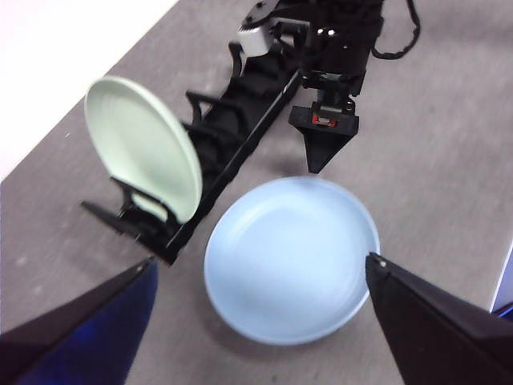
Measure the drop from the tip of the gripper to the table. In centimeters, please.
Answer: 27.4 centimeters
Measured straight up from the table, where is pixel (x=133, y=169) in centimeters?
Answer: 5.4 centimeters
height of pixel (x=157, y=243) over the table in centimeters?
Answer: 3.4 centimeters
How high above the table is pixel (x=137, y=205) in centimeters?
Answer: 2.5 centimeters
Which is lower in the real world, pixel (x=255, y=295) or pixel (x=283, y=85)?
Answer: pixel (x=255, y=295)
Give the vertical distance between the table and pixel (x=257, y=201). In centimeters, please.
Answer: 1.5 centimeters
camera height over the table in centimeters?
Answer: 39.4 centimeters
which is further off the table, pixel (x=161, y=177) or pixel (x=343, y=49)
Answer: pixel (x=343, y=49)
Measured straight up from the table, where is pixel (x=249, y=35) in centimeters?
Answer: 18.9 centimeters
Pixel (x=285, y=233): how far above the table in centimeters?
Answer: 0.0 centimeters
